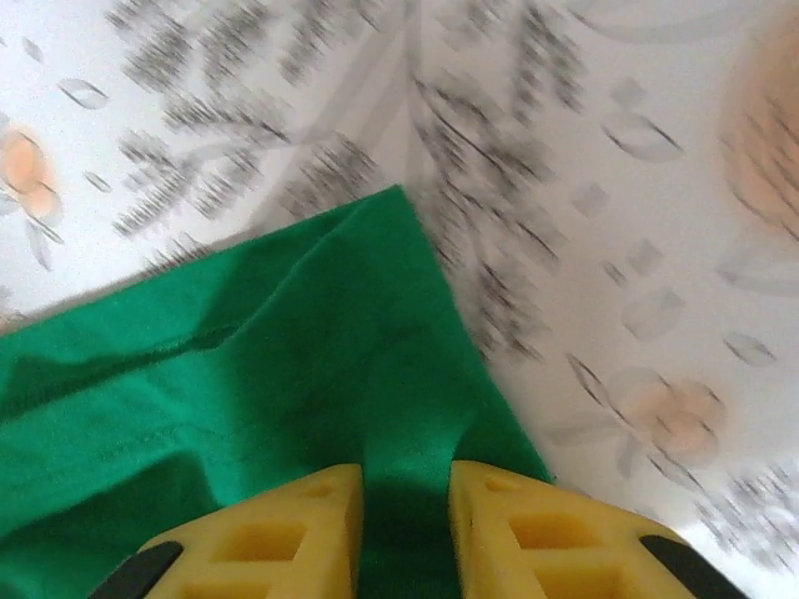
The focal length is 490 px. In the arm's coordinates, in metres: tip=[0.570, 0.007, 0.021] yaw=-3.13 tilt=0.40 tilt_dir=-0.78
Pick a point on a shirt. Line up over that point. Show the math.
Shirt: at (250, 362)
Going straight down, the gripper lands at: (409, 484)
Offset right in the picture ≈ -0.030 m
Offset up in the picture ≈ 0.023 m
Picture right, in the arm's axes = (cos(yaw), sin(yaw)) = (cos(-3.13), sin(-3.13)) = (-1.000, -0.012)
Picture up, in the arm's axes = (-sin(yaw), cos(yaw)) = (0.012, -1.000)
Move = offset right × picture right + offset up × picture up = -0.030 × (-1.000, -0.012) + 0.023 × (0.012, -1.000) = (0.030, -0.023) m
New position = tip + move = (0.570, 0.007) + (0.030, -0.023) = (0.600, -0.016) m
Length of the move = √(0.030² + (-0.023)²) = 0.038 m
Lined up before the move (within 0.02 m)? 0.038 ≥ 0.02, so no
